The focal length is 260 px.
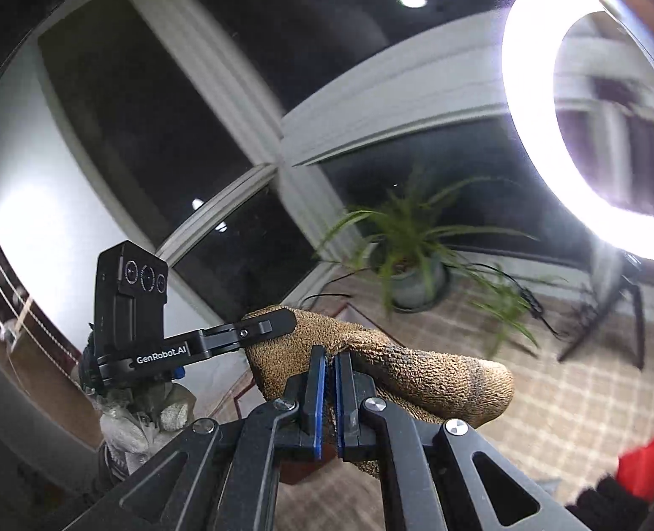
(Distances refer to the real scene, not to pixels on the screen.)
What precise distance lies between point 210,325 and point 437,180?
615 mm

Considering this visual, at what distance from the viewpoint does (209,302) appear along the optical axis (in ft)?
2.158

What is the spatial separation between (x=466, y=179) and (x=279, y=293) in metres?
0.601

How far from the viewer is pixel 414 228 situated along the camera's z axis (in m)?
0.453

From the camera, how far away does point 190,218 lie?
592 millimetres

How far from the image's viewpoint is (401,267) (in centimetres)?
46.2

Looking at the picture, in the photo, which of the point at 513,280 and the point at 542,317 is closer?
the point at 542,317

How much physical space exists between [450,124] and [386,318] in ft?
1.312

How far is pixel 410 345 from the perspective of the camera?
451 mm

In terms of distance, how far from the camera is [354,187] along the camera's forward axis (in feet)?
2.121

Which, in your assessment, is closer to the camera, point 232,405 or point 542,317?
point 542,317

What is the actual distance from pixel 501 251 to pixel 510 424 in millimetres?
336

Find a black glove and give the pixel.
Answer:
(603, 507)

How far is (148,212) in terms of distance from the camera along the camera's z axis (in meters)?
0.537

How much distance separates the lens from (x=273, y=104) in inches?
21.16

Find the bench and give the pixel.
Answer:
(582, 397)

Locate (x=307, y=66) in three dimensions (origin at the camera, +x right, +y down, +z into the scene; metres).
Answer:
(-0.039, -0.395, 0.405)

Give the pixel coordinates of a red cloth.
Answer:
(641,469)

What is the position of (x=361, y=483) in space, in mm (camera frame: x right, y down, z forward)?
(51, 325, 287)
